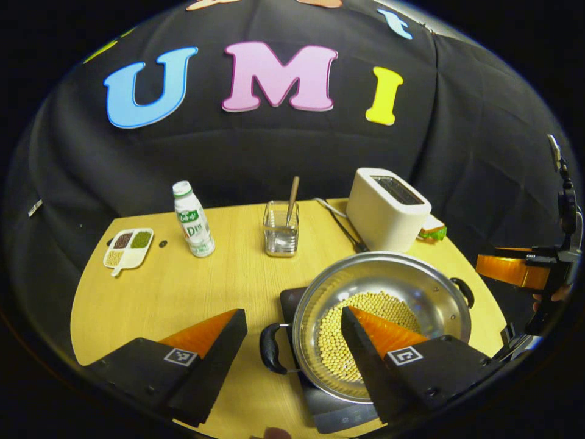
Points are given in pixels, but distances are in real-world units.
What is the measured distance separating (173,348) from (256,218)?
0.52m

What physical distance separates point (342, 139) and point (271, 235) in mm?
468

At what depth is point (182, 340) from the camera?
0.08m

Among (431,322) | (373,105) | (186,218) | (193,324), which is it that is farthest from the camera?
(373,105)

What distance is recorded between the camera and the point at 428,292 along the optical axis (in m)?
0.25

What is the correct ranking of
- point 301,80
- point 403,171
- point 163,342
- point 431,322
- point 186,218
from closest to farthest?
point 163,342 → point 431,322 → point 186,218 → point 301,80 → point 403,171

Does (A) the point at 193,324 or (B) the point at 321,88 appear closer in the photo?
(A) the point at 193,324

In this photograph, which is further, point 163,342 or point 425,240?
point 425,240

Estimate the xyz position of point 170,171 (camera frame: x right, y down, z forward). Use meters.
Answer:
(-0.401, -0.184, 0.534)

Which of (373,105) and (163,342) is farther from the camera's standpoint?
(373,105)

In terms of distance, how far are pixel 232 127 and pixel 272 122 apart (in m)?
0.12

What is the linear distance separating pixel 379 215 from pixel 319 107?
0.43 meters

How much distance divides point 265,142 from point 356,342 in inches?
24.62

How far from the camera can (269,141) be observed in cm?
58.3

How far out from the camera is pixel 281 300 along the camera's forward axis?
29.6 cm

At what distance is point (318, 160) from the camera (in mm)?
656

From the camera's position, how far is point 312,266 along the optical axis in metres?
0.42

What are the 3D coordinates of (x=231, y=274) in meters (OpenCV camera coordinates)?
(-0.132, 0.135, 0.396)

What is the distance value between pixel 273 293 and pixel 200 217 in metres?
0.23

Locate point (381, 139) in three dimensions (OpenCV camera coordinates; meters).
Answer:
(0.348, -0.356, 0.652)

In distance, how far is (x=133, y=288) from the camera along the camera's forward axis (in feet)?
1.05

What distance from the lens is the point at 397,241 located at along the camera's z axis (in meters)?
0.39

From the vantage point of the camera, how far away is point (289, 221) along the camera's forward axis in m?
0.46
